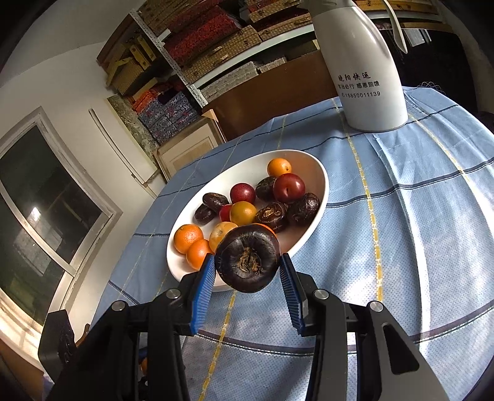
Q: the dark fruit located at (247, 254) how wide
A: roughly 40 millimetres
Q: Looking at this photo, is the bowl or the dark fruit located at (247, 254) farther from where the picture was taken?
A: the bowl
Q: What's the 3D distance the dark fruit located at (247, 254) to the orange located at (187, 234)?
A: roughly 167 millimetres
